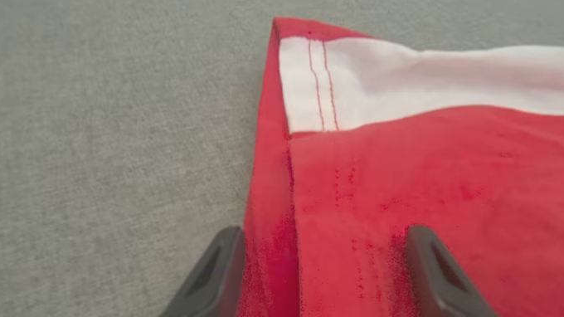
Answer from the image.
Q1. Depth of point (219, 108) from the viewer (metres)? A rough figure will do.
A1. About 0.16m

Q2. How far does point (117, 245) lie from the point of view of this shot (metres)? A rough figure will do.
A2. About 0.12m

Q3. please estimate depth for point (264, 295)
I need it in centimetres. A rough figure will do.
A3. About 10cm

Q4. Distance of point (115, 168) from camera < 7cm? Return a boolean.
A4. False

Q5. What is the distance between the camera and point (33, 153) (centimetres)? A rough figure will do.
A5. About 14cm

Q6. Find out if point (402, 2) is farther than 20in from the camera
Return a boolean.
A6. False

